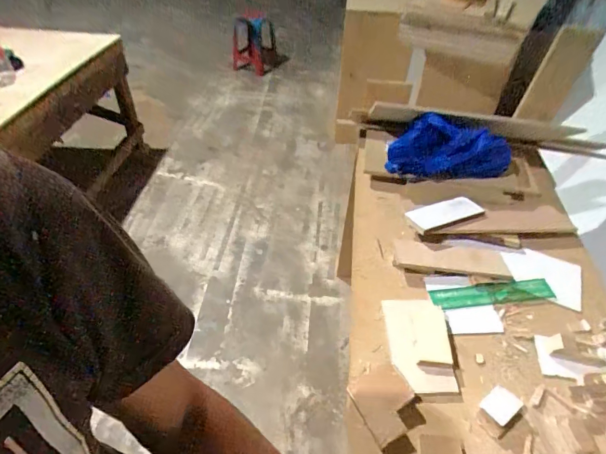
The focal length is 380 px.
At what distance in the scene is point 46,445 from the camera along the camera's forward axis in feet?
0.588

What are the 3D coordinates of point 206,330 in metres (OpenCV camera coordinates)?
(-0.406, 0.437, 1.593)

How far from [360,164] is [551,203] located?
1.489 ft

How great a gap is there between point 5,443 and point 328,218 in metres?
1.707

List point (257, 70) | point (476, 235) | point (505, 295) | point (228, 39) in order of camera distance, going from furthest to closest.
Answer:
1. point (228, 39)
2. point (257, 70)
3. point (476, 235)
4. point (505, 295)

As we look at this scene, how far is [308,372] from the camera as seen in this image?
55.87 inches

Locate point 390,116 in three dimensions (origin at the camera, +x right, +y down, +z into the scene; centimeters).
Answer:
(21.3, -26.9, 91.8)

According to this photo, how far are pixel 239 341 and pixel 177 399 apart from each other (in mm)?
1236

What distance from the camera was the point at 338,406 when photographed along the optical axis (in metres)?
1.336

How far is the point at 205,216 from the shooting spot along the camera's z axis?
204.4 cm

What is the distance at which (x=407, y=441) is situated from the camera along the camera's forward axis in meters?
0.573

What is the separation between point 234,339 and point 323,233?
2.116 feet

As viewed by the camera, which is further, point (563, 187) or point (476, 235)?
point (563, 187)

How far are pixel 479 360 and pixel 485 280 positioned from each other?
16.7cm

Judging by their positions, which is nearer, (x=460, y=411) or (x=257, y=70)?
(x=460, y=411)

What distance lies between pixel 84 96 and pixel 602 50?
2607 millimetres

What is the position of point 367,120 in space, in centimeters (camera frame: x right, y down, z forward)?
(16.9, -27.8, 98.2)

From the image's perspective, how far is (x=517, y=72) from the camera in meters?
1.414

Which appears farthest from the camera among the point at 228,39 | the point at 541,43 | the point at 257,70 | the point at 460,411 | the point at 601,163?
the point at 228,39

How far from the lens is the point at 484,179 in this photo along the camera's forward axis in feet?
2.943

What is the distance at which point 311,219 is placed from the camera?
75.89 inches

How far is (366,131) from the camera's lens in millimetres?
1037
